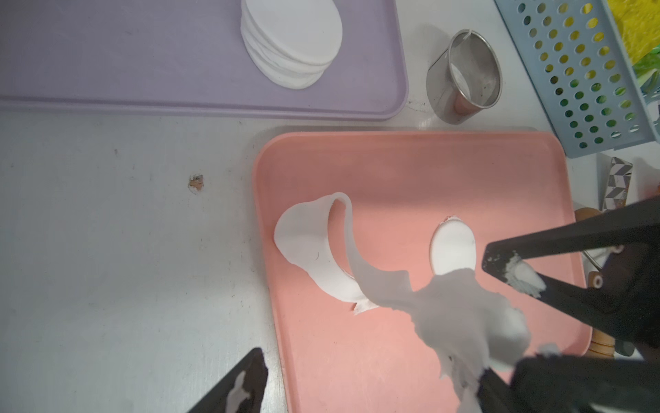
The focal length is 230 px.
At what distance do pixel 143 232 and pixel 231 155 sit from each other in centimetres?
7.5

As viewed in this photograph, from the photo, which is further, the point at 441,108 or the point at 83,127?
the point at 441,108

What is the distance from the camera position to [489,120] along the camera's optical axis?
0.29 metres

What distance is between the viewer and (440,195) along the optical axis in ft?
0.81

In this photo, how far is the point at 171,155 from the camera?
6.39 inches

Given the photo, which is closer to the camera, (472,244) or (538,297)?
(538,297)

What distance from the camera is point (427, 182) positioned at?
0.796ft

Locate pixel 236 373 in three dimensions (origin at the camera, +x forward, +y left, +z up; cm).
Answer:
(7.6, 3.5, -4.9)

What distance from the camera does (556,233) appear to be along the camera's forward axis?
11.0 cm

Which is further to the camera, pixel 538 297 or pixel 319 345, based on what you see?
pixel 319 345

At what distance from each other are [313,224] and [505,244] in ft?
0.42

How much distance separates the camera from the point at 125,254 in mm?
149

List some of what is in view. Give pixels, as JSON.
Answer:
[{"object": "metal ring cup", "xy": [464, 75]}]

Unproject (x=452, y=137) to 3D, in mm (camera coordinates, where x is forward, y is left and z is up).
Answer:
(257, -121, 82)

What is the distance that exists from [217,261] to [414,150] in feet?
0.67

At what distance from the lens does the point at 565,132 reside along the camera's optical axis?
31.6 centimetres

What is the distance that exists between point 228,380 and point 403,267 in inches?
6.92

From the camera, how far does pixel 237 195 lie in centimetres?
17.5
